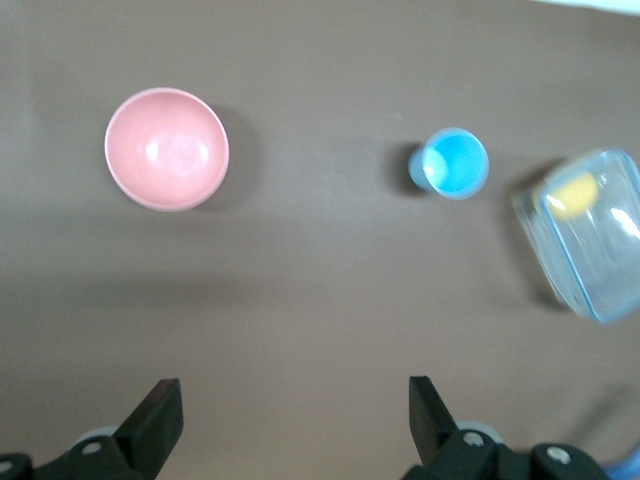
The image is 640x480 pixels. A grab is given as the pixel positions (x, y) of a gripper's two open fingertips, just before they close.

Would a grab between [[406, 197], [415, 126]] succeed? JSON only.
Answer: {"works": false, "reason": "slips"}

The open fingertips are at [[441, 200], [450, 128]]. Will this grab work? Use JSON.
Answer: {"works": true}

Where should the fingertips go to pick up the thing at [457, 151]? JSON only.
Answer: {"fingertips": [[441, 128], [452, 201]]}

